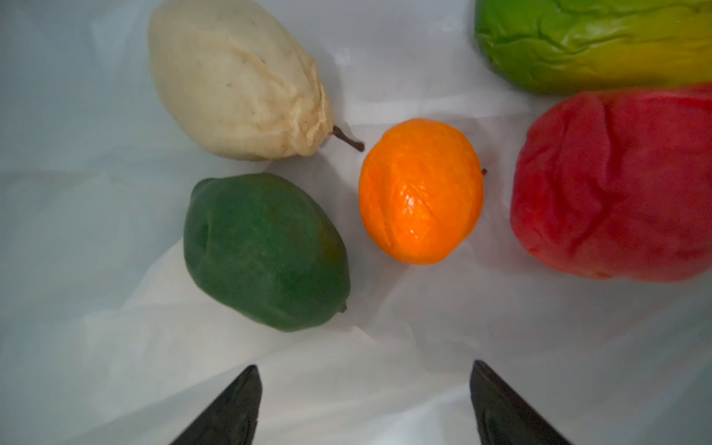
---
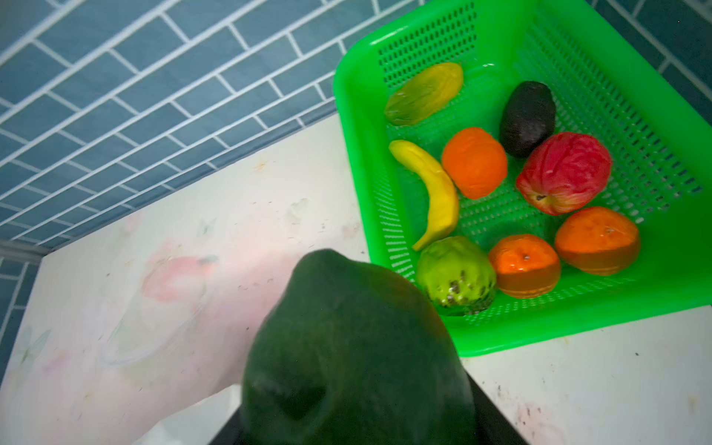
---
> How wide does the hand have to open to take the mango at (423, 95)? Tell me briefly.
Around 2.2in across.
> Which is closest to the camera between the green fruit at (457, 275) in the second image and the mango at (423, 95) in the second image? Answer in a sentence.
The green fruit is the nearer one.
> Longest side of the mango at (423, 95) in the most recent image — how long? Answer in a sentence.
It measures roughly 4.7in.
